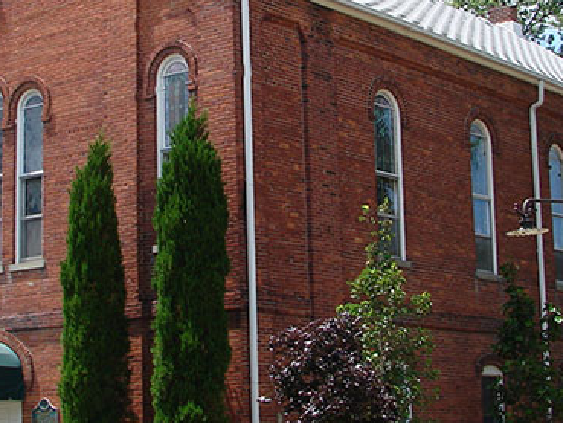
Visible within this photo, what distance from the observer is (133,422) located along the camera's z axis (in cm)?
2106

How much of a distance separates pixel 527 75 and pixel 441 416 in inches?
302

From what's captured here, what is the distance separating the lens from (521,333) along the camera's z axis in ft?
79.2

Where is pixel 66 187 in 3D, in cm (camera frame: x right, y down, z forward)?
(-355, -40, 2270)

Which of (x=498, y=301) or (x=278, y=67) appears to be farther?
(x=498, y=301)

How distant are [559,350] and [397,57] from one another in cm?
764

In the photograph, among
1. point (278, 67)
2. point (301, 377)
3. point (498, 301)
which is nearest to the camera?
point (301, 377)

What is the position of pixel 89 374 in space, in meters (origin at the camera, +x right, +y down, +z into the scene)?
(-2.86, 2.42, 20.65)

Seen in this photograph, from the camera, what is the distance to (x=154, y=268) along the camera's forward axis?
2063cm

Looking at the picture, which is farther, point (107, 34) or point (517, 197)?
point (517, 197)

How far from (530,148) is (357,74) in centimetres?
642

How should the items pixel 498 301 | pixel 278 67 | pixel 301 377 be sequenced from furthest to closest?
pixel 498 301
pixel 278 67
pixel 301 377

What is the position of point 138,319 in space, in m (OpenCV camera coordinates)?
(-2.20, 1.65, 21.23)

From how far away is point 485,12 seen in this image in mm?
47150

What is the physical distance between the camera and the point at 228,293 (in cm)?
2015

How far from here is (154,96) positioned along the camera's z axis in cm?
2181

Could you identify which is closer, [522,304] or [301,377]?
[301,377]

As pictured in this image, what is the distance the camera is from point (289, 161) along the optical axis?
21210mm

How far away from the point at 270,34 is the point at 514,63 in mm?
7832

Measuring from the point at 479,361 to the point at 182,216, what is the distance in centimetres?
787

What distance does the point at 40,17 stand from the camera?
23.6 m

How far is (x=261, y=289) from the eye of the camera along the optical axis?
2022 cm

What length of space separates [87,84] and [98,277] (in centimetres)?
359
